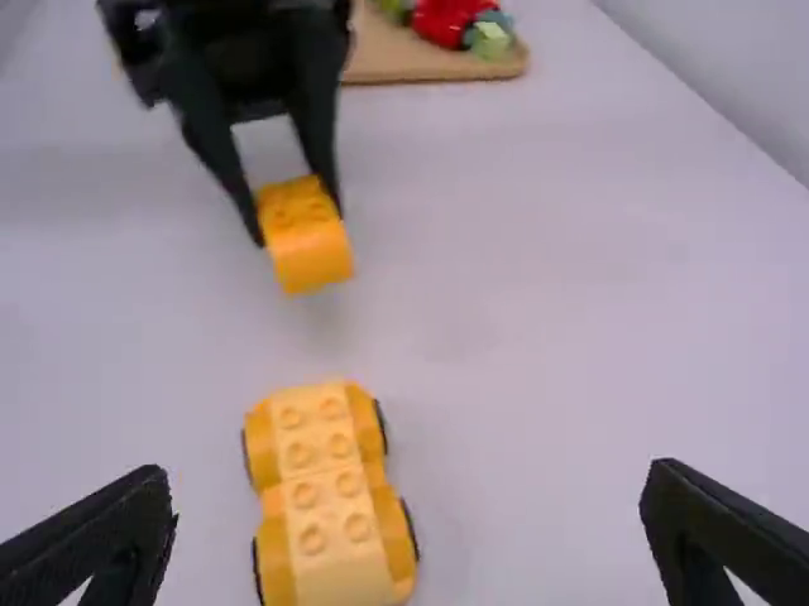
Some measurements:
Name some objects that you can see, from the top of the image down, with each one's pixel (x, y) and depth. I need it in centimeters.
- green toy block: [491, 42]; 45.8 cm
- wooden board: [384, 52]; 48.4 cm
- yellow toy car: [334, 530]; 17.8 cm

